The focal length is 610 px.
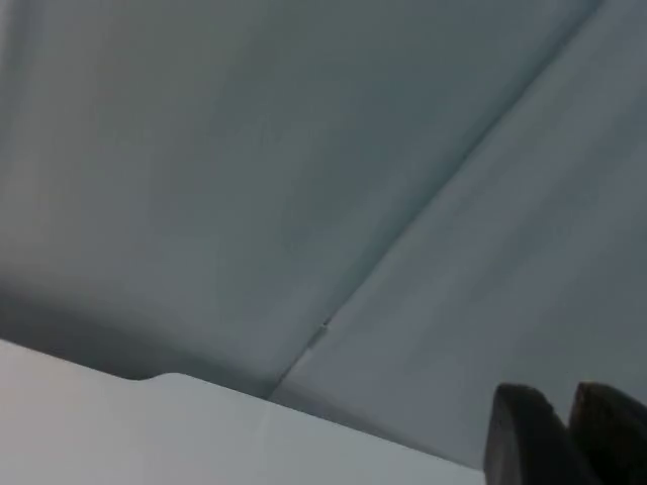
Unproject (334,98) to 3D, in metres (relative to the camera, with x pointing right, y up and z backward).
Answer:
(0.011, 0.148, -0.563)

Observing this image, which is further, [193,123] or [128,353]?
[128,353]

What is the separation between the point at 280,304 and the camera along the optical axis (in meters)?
0.726

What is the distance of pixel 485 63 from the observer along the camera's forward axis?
540 millimetres

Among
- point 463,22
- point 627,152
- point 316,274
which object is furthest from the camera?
point 316,274

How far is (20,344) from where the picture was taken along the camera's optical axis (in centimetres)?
71.4

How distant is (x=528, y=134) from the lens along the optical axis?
58.7cm

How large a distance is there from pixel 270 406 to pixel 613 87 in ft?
1.714

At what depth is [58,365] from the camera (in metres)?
0.685

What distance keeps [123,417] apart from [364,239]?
1.077 feet

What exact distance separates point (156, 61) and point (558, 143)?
0.381m

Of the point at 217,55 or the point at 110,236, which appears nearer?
the point at 217,55

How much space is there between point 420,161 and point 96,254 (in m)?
0.371

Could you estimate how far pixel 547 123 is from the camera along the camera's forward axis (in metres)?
0.582

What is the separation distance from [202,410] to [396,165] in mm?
369

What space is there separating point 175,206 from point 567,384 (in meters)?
0.535

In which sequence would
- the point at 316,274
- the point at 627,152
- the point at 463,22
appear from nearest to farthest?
the point at 463,22 < the point at 627,152 < the point at 316,274

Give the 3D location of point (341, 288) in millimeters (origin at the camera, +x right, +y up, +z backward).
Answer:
(22, -33, -704)

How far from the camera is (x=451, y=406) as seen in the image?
0.832m

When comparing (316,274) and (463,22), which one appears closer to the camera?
(463,22)

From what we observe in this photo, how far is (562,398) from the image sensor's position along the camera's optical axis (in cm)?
81.4

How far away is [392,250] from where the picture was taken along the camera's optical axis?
670mm

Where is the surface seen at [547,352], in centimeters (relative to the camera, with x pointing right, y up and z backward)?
(27.6, -11.3, -76.1)
